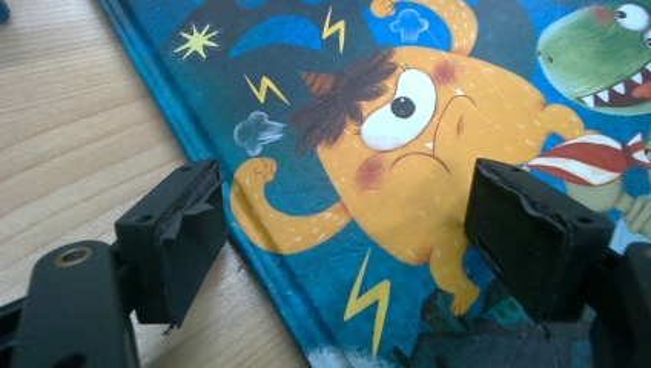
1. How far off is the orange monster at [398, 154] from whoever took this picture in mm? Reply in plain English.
About 114 millimeters from the camera.
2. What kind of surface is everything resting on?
It's a light surface with a wood-grain look.
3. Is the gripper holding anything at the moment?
No, its jaws look open and empty
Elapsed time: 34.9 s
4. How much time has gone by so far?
34.9 seconds
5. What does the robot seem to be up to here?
Possibly reaching for a picture book
